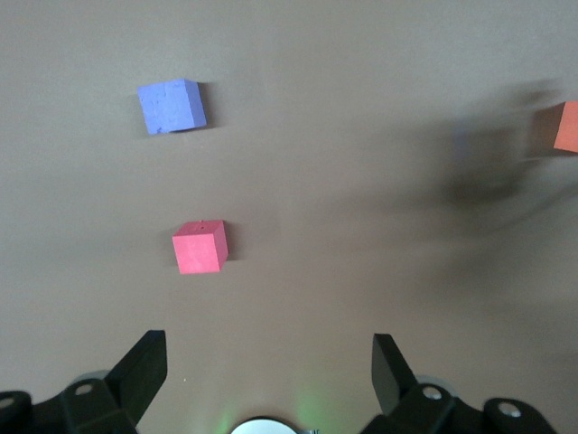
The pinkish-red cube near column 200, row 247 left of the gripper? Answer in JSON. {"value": true}
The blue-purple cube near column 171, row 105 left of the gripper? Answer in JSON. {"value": true}
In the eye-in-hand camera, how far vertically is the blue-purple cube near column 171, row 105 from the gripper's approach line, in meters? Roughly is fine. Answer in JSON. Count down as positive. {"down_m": -0.18}
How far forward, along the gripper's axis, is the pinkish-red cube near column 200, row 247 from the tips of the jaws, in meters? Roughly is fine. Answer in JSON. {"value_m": 0.33}
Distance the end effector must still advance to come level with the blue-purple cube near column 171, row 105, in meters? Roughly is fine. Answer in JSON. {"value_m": 0.29}
